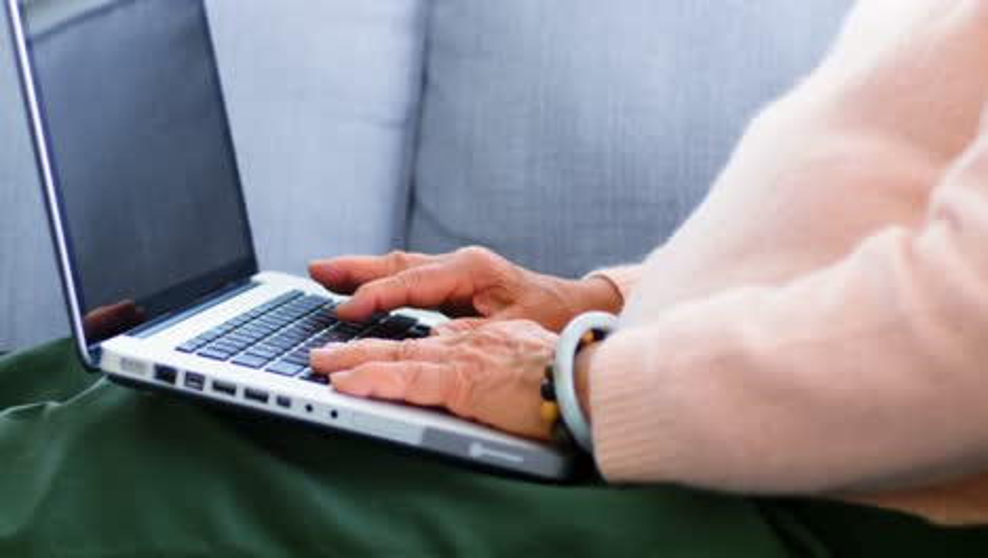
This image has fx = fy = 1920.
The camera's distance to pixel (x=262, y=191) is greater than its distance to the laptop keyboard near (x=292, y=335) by 1.2 ft.
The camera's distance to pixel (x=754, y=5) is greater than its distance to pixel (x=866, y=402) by 1.6 ft.
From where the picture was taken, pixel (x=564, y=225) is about 4.1 ft away.
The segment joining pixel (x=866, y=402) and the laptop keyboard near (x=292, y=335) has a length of 1.0 ft.
